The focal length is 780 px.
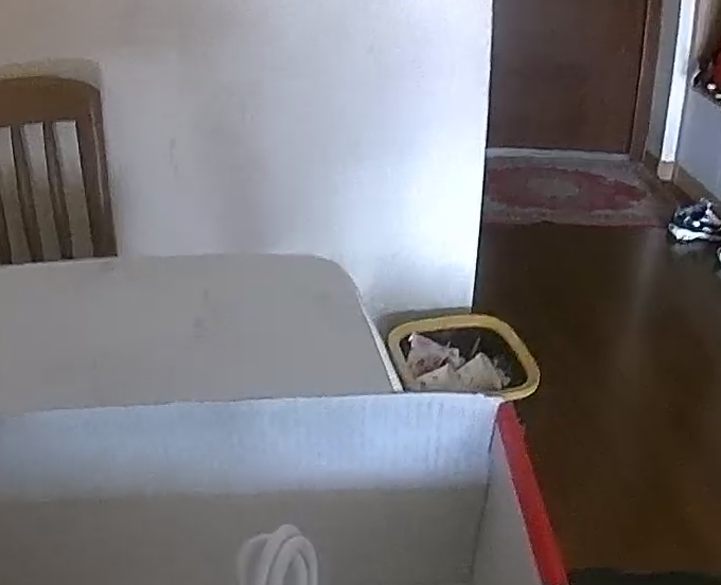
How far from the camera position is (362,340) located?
50.2cm

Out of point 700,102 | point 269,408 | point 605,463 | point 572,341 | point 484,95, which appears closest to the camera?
point 269,408

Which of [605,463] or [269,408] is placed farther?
[605,463]

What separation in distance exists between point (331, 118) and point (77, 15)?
1.327 ft

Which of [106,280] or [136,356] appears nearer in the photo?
[136,356]

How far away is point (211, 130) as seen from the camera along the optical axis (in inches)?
46.16

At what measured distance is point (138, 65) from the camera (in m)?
1.10

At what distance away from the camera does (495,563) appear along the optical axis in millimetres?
289

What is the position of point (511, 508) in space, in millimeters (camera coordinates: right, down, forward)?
(54, 74, 269)

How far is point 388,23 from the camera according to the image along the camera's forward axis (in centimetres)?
112.3

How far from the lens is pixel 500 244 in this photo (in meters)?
2.14

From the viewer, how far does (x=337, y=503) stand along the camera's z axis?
305mm

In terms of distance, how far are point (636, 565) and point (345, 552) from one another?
1.09 meters

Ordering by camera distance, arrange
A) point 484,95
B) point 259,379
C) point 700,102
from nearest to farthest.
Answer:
point 259,379, point 484,95, point 700,102

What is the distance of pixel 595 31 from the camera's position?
2.56 m

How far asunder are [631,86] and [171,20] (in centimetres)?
205.2

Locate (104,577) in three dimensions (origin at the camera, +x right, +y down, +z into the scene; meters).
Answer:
(-0.109, 0.120, 0.311)

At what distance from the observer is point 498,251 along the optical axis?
2101 mm

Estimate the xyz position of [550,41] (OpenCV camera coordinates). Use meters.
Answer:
(0.649, -0.869, 2.564)

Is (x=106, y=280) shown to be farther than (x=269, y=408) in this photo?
Yes

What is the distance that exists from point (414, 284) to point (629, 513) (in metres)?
0.56

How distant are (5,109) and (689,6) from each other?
2.18 meters

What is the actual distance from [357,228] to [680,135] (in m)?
1.76
